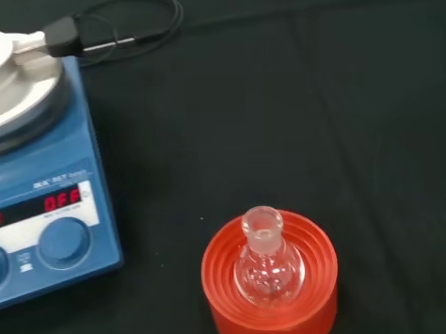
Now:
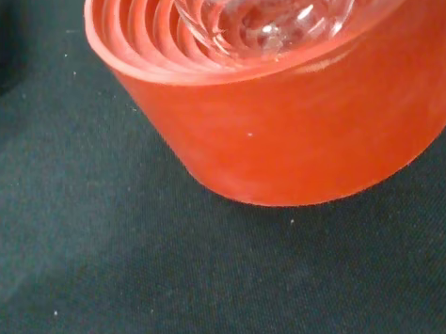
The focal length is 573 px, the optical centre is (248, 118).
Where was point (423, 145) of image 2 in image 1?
out of view
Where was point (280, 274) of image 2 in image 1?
out of view
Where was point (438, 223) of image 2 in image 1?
out of view
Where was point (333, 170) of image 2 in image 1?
out of view
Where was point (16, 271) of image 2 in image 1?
out of view
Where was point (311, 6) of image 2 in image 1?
[283, 292]
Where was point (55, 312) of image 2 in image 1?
out of view
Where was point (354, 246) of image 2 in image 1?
out of view
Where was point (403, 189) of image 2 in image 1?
out of view
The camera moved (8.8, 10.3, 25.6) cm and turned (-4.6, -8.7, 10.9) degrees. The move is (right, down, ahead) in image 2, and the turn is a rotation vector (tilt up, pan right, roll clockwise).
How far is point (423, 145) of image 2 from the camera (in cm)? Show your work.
Same point in image 1: out of view, so can't triangulate
Estimated depth ≈ 14.2 cm
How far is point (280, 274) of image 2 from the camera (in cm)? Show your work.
Same point in image 1: out of view, so can't triangulate
Estimated depth ≈ 13.7 cm
